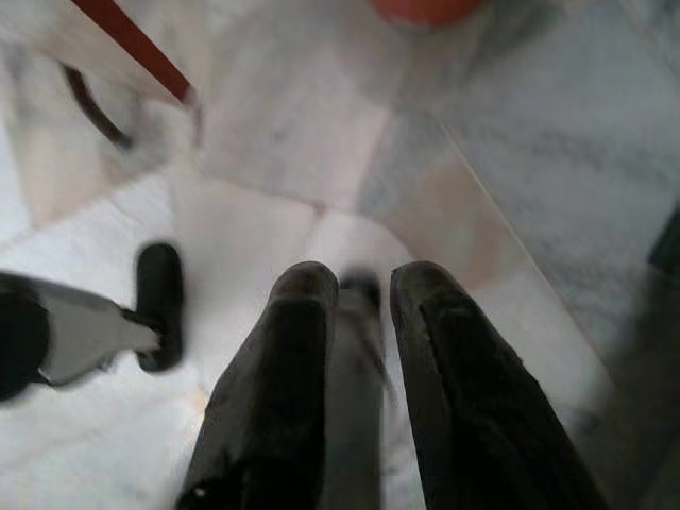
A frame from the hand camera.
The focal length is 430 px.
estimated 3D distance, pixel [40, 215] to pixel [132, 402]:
33 cm
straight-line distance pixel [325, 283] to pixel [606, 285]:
66 cm
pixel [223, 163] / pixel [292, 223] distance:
14 cm
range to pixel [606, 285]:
62 cm
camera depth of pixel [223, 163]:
64 cm
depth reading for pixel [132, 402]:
67 cm
